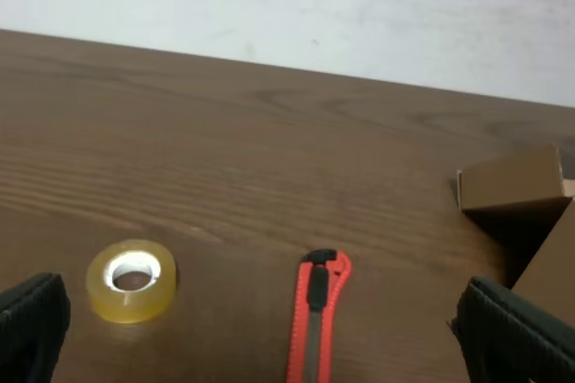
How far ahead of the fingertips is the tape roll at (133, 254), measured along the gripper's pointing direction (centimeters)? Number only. 15.7
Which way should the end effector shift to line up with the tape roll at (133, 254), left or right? left
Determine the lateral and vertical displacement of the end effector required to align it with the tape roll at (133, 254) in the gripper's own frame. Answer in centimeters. 8.6 to the left, 12.0 down
